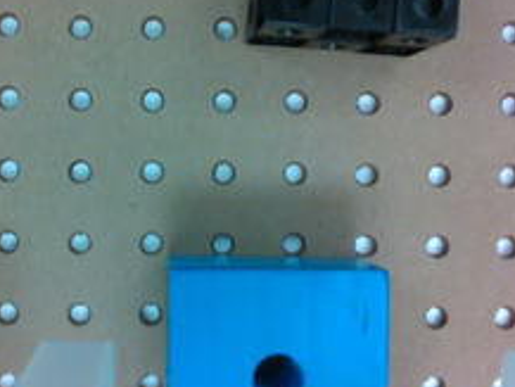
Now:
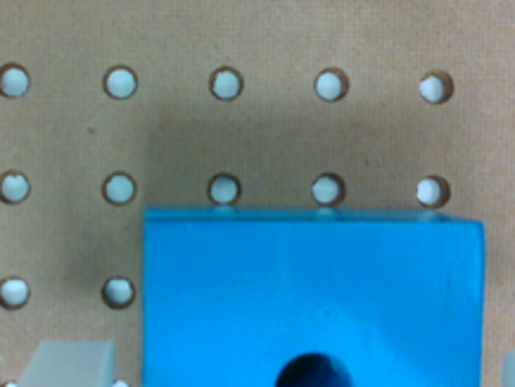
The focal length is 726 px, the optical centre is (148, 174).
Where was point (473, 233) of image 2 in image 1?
[381, 278]
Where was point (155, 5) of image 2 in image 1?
[175, 121]
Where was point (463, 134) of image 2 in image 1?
[386, 206]
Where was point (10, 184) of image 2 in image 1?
[77, 240]
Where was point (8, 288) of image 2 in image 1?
[76, 310]
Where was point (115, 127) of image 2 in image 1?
[148, 202]
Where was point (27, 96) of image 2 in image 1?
[89, 182]
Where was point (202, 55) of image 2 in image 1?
[207, 154]
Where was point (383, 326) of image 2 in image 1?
[323, 337]
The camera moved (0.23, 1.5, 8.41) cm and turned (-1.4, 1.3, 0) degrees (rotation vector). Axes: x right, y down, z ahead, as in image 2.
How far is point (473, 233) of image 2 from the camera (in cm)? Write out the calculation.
Match in image 1: (381, 278)
Lens distortion: small
With the camera's turn undone = (381, 278) rotated by (1.4, -1.3, 0) degrees = (362, 259)
Parallax in x = 362 - 473 = -111 px
Pixels from centre = 362 - 148 = 214 px
Depth = (focal length * move right - pixels from centre * move ahead) / parallax = (726 * 0.23 - 214 * 8.41) / (-111) = (166.98 - 1799.74) / (-111) = -1632.76 / (-111) = 14.7 cm
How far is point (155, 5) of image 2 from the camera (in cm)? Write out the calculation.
Match in image 1: (175, 121)
Lens distortion: small
With the camera's turn undone = (175, 121) rotated by (1.4, -1.3, 0) degrees = (159, 103)
Parallax in y = 103 - 5 = 98 px
Pixels from centre = 103 - 174 = -71 px
Depth = (focal length * move down - pixels from centre * move ahead) / parallax = (726 * 1.5 - (-71) * 8.41) / 98 = (1089 - (-597.11)) / 98 = 1686.11 / 98 = 17.2 cm
